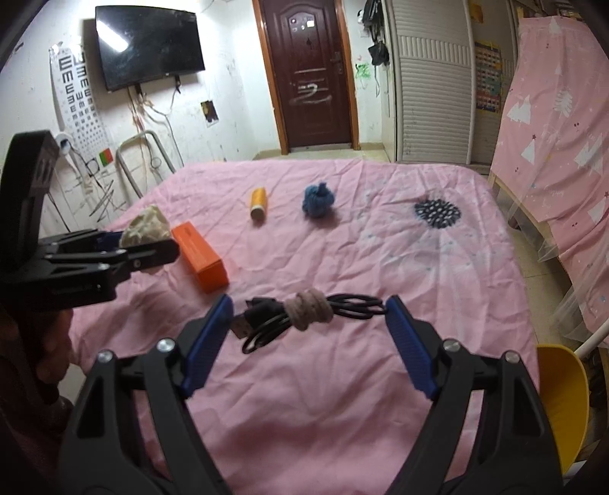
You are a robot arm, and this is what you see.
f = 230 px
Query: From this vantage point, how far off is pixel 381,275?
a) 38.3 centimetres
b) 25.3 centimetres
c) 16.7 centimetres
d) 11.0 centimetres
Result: c)
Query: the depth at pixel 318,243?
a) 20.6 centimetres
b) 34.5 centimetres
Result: a)
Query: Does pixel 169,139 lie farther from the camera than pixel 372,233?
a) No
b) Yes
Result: b)
